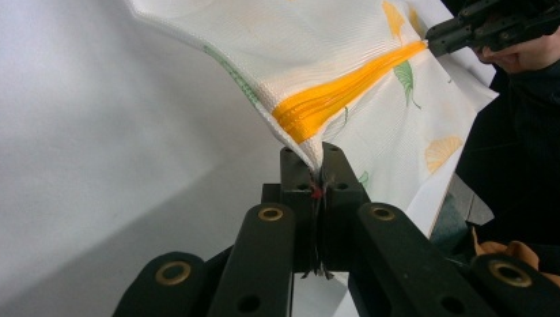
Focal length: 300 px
**Check whether the distance from the camera to the sheet seen at (95,144) exceeds 20 centimeters. Write 1 for yes and 0 for no.**
0

**Point (332,236) is how far from the camera in centimetres?**
about 8.0 centimeters

**Tell me how far into the scene point (108,178) sits, measured from the camera. Give it in centimetres.**
about 11.3 centimeters

**is point (86,225) further away than 5 centimeters from cam
Write 1 for yes and 0 for no.**
1

**How far does the camera sit from point (37,87) in centimetres?**
about 11.0 centimeters

